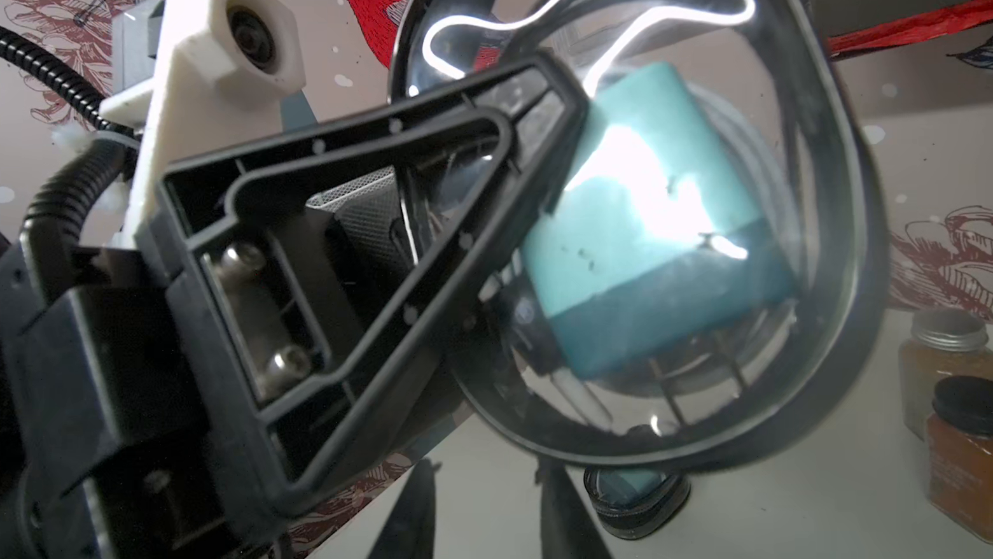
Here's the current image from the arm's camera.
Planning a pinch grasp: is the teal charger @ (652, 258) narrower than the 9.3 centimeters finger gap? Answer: Yes
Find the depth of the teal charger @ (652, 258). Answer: I'd say 72 millimeters.
